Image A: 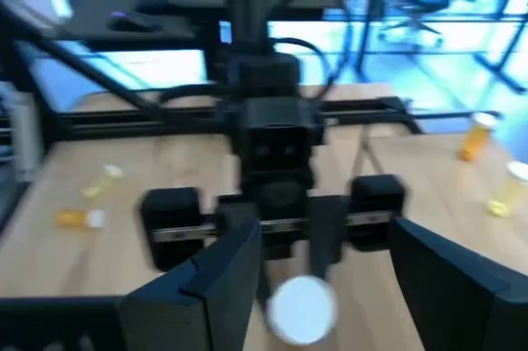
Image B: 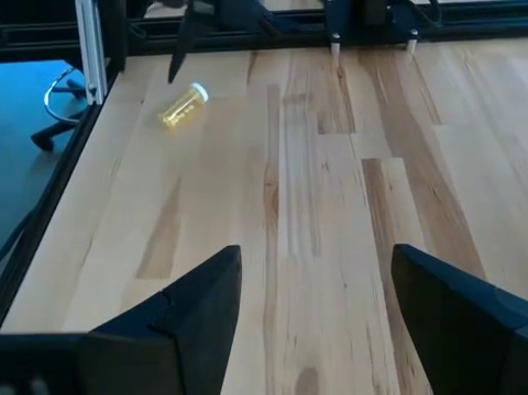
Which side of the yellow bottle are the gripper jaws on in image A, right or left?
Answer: Left.
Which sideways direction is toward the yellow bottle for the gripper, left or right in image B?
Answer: Left.
